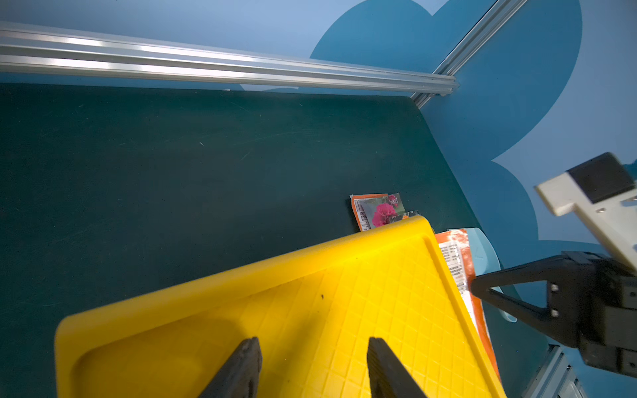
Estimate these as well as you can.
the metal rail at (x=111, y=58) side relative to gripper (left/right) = left
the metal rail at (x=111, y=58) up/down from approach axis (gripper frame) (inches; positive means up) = 4.7
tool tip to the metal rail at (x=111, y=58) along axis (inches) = 10.1
